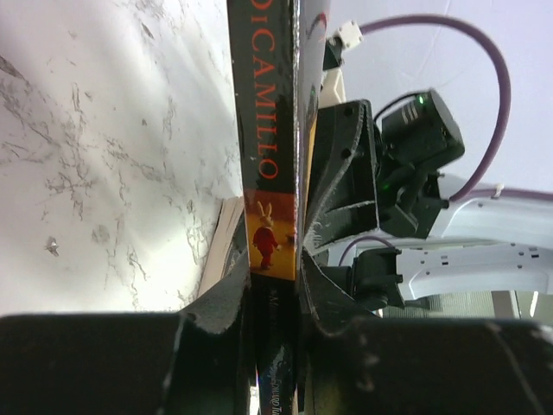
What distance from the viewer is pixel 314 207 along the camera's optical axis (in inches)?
8.76

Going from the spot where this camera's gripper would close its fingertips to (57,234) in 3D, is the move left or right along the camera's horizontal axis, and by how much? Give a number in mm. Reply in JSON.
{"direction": "left", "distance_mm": 129}

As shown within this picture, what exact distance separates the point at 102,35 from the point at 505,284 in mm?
511

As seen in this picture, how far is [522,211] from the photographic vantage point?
0.35 metres

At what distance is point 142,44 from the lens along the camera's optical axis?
0.27m

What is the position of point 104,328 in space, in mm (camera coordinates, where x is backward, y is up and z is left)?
(-33, -12, 18)

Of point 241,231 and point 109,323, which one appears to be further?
point 241,231

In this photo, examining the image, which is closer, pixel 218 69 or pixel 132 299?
pixel 132 299

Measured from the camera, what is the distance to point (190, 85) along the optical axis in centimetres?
32.8

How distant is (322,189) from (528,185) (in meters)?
0.67

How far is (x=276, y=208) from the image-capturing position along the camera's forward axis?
82mm

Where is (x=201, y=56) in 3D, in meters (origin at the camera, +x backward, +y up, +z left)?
(-0.348, 0.157, 0.082)

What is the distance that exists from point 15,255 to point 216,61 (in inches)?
11.12

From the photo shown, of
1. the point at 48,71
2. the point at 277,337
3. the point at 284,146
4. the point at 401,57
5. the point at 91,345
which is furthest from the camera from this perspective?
the point at 401,57

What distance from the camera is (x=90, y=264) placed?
21.3 cm

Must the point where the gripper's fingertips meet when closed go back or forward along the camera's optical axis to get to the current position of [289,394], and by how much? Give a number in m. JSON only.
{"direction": "back", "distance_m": 0.042}

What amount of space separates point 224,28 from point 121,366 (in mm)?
436

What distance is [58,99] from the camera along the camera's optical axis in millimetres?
203

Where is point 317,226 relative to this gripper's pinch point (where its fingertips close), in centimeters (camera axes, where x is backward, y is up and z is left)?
(-7.4, 0.7, -2.5)

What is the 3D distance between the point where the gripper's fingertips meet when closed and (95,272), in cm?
13.7

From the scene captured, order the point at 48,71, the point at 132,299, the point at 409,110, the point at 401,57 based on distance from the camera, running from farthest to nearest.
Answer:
the point at 401,57 → the point at 409,110 → the point at 132,299 → the point at 48,71

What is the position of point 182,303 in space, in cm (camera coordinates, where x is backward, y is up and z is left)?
(-28.7, -8.1, 8.4)

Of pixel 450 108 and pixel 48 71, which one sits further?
pixel 450 108

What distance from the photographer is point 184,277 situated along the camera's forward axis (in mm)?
293

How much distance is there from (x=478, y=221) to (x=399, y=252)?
16.0 cm

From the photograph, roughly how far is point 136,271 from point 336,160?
0.540ft

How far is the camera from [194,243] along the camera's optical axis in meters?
0.31
